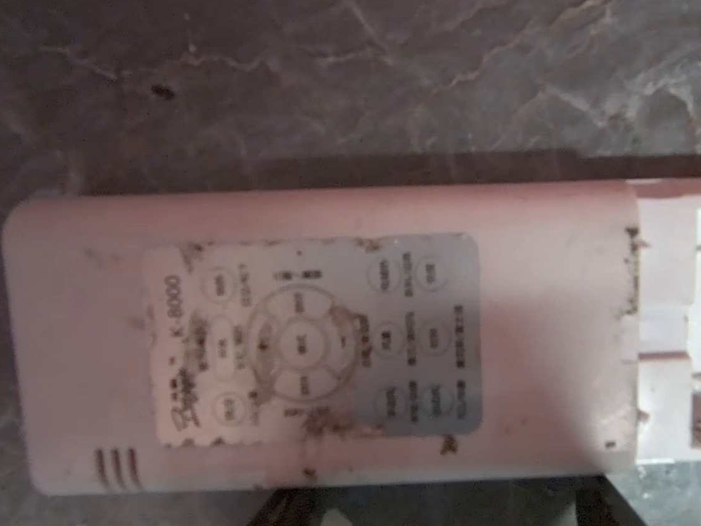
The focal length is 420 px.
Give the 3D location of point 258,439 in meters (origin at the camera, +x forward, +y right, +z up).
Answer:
(0.085, -0.016, -0.030)

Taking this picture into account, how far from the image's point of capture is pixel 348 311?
7.9cm

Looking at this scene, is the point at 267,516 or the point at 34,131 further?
the point at 34,131

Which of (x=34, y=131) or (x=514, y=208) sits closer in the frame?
(x=514, y=208)

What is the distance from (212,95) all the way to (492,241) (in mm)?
66

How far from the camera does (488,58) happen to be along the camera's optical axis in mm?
85

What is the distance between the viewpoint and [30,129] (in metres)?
0.106

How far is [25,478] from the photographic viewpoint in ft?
0.382

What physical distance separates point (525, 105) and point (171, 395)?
8.8cm

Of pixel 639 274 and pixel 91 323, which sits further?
pixel 91 323

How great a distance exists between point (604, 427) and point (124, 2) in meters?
0.126

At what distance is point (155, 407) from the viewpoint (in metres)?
0.088

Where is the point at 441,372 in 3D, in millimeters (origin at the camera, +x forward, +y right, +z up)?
(76, 17, -19)

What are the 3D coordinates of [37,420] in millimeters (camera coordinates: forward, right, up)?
(93, -55, -27)

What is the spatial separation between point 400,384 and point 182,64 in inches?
3.02

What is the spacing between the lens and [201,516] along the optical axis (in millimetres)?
110

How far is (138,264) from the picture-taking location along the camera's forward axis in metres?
0.085

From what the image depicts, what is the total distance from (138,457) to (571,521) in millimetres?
93

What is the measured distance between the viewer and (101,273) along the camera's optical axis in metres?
0.087

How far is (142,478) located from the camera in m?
0.091
